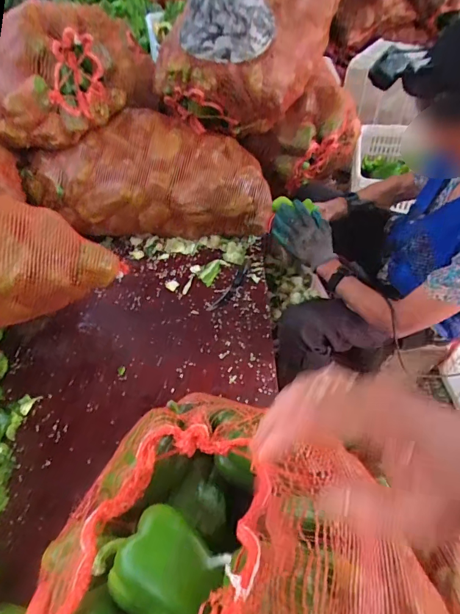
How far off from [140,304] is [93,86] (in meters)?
0.60

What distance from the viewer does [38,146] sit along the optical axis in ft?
3.56

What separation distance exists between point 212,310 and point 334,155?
0.70 m

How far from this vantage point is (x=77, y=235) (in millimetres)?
690

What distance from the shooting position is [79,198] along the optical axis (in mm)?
1143

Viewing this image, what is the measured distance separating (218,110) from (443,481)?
1129mm

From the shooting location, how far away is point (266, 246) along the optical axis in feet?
4.85

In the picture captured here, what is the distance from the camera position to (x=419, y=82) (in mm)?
651

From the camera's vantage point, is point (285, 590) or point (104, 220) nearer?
point (285, 590)

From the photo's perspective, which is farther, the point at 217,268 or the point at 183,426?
the point at 217,268

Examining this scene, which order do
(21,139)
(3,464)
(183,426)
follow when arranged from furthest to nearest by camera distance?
(21,139), (3,464), (183,426)

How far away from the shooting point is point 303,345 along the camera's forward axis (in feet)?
3.17

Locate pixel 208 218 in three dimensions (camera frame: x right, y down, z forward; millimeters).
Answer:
(-63, -257, 1138)

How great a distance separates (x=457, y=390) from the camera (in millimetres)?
1199

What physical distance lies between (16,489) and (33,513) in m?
0.06

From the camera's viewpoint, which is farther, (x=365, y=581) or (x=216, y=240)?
(x=216, y=240)

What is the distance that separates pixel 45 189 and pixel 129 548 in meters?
1.05

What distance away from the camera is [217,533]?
17.01 inches

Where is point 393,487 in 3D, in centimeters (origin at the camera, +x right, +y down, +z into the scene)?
(9.9, 11.0, 23.9)

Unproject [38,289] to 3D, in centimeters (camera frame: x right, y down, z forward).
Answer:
(-31.1, -2.8, 63.7)

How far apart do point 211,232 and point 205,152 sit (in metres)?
0.24

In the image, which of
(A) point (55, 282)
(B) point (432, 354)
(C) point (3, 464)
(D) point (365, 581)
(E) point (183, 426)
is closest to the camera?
(D) point (365, 581)

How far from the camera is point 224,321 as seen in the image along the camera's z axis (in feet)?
3.49
